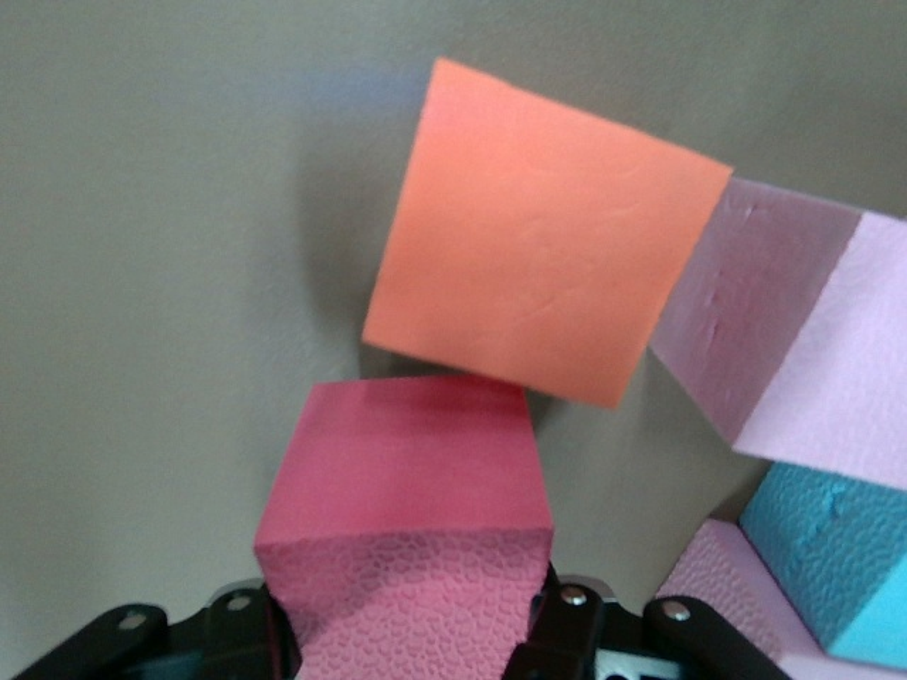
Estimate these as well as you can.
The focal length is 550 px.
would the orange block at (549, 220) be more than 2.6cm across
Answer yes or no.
yes
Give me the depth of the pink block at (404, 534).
10.9cm
